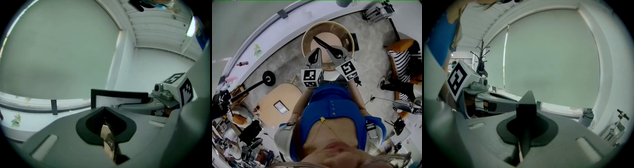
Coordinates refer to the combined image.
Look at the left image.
| estimated depth of the spot at pixel column 126, row 39 (cm) | 100.6 |
| the spot at pixel column 81, row 61/the spot at pixel column 125, row 55 closer to camera | spot at pixel column 81, row 61 |
| the spot at pixel column 136, row 80 depth (cm) | 173.6 |
| the spot at pixel column 121, row 39 depth estimate (cm) | 103.6 |
